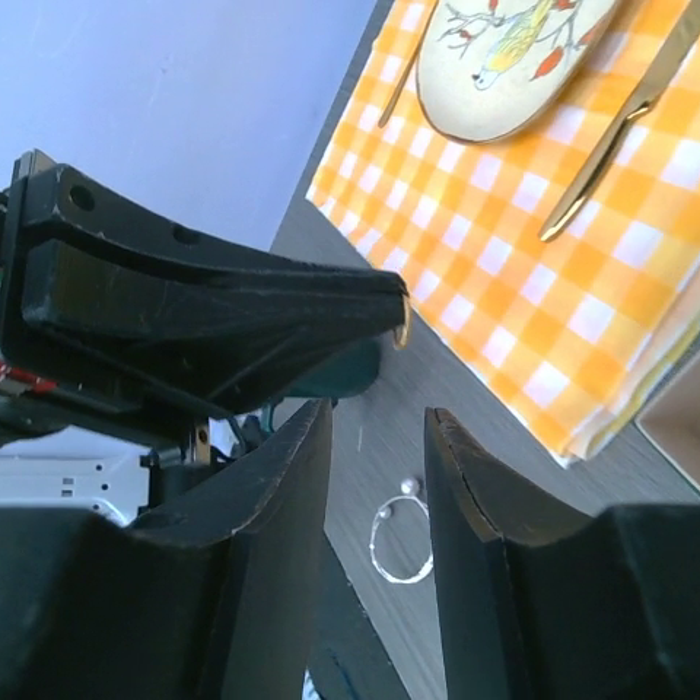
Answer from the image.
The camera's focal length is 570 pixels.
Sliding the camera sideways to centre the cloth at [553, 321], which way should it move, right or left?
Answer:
Right.
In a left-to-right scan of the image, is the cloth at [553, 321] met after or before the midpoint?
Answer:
After.
